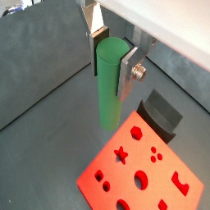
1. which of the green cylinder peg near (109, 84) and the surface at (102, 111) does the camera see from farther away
surface at (102, 111)
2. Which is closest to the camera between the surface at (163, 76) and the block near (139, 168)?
block near (139, 168)
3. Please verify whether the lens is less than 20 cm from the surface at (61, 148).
Nope
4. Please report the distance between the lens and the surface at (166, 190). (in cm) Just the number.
30.8
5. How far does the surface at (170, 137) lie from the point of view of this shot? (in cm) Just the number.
35.9
